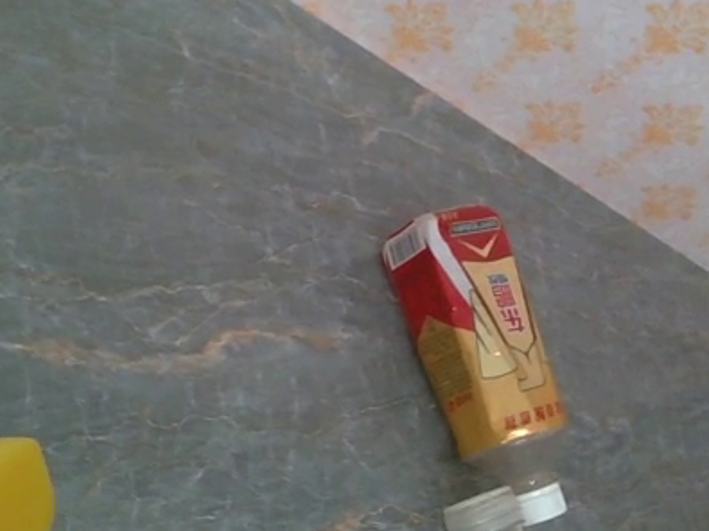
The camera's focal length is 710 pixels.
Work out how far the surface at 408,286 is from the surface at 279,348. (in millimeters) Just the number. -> 88
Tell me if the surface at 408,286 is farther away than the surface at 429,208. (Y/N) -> N.
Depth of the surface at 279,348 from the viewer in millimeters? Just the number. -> 386
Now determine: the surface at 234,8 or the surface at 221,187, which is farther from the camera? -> surface at 234,8
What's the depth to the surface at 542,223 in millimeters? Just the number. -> 568
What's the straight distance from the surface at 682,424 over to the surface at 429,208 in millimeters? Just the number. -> 274
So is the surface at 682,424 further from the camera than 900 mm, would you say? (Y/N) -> N.
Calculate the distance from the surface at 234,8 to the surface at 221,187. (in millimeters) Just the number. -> 146
